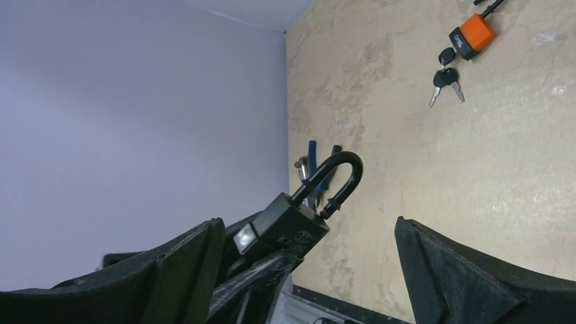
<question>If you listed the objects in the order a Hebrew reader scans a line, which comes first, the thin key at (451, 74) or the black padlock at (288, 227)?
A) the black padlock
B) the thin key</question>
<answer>B) the thin key</answer>
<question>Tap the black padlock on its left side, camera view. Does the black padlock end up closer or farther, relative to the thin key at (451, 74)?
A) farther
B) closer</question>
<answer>B) closer</answer>
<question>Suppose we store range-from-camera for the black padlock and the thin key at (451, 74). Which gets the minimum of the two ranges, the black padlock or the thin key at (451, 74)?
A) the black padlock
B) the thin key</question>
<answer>A) the black padlock</answer>
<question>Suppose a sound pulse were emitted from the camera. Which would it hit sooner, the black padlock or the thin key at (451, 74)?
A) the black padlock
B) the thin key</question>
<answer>A) the black padlock</answer>
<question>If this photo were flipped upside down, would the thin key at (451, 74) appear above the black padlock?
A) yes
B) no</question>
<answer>B) no</answer>
